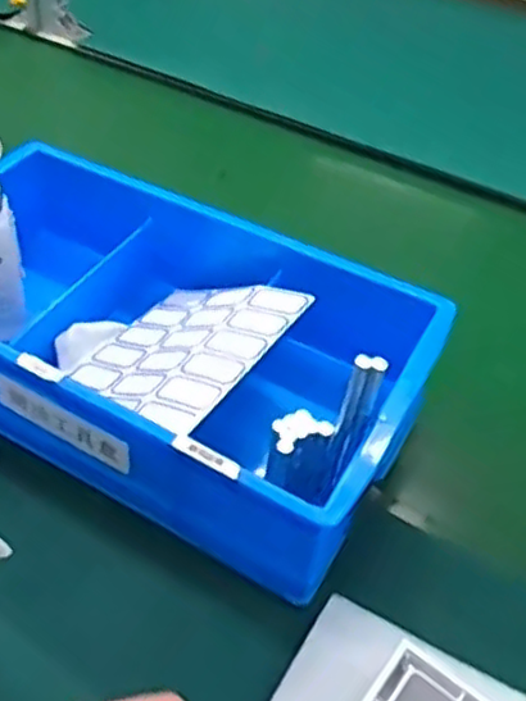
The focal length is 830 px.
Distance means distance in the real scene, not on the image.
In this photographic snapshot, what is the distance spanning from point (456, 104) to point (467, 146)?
0.096 m

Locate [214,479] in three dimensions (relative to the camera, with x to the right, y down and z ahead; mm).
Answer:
(-26, 66, 441)

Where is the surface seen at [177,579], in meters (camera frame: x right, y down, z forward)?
(-0.056, 0.143, 0.539)

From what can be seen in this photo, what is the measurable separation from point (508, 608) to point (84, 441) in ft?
0.941

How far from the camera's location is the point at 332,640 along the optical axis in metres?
0.442

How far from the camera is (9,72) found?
0.985 metres

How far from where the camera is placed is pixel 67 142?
978mm

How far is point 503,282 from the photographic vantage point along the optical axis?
0.764m

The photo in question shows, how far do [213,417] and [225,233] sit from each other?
204mm

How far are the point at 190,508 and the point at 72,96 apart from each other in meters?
0.671

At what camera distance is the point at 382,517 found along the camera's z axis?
58.7 cm

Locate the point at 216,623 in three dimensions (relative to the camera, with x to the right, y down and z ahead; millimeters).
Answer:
(-31, 165, 529)

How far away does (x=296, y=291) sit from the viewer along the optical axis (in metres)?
0.567

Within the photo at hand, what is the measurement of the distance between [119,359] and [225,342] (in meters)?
0.096

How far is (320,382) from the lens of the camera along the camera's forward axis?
51.8 cm

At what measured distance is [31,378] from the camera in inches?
18.27

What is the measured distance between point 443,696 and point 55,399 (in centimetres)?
24.3

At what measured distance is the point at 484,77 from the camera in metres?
0.996

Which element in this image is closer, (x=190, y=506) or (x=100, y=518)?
(x=190, y=506)
